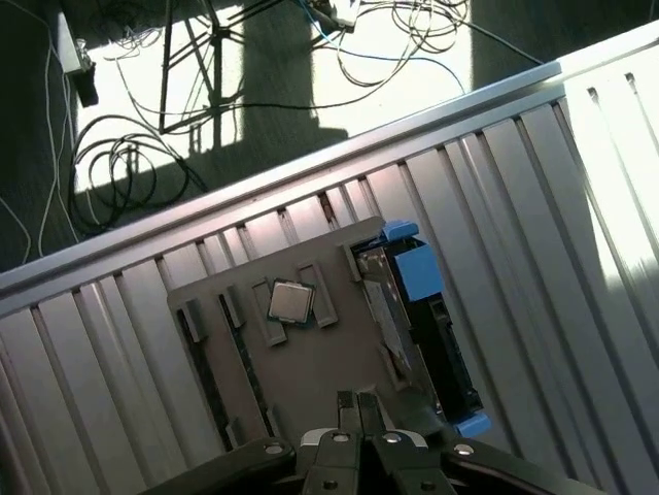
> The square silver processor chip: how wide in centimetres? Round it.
approx. 4 cm
